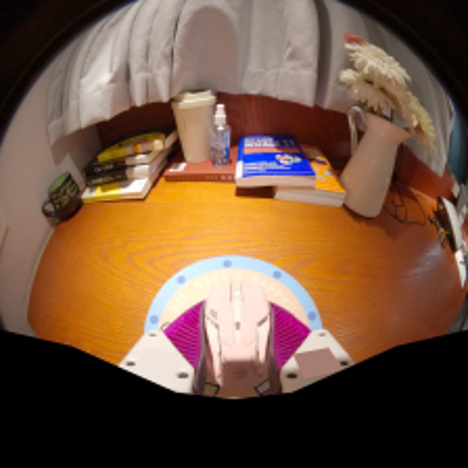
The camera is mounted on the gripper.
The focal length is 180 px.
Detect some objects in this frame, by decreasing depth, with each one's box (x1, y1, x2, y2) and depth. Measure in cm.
red book: [163, 148, 236, 184]; 37.0 cm
blue book: [236, 134, 315, 188]; 33.9 cm
yellow and black book: [96, 125, 178, 163]; 32.1 cm
orange book: [274, 144, 347, 207]; 31.2 cm
clear spray bottle: [211, 104, 230, 167]; 30.8 cm
white cup with lid: [171, 90, 215, 163]; 28.4 cm
white pitcher vase: [341, 107, 410, 217]; 27.2 cm
round blue mat: [144, 255, 322, 332]; 22.0 cm

